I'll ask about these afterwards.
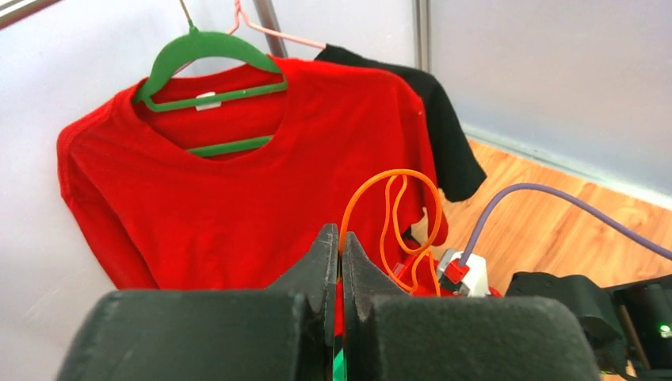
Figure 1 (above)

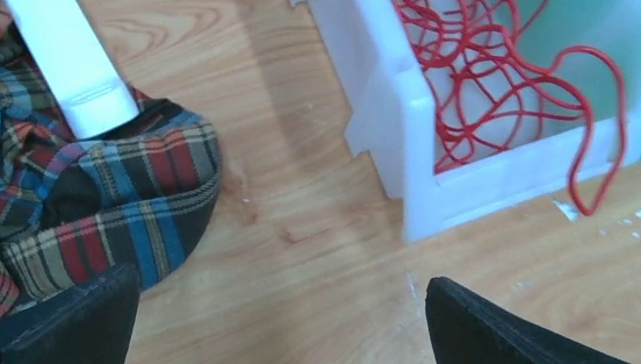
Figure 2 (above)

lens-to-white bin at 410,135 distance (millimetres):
185
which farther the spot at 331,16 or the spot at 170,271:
spot at 331,16
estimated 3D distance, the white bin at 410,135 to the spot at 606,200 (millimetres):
145
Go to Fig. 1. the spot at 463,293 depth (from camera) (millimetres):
363
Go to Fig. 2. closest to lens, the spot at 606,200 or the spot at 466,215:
spot at 466,215
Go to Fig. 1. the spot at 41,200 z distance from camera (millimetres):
403
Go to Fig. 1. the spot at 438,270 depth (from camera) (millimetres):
378
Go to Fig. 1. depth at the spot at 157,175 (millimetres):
410
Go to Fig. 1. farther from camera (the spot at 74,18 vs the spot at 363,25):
spot at 363,25
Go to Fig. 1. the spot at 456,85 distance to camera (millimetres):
841
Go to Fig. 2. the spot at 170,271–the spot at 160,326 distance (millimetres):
25
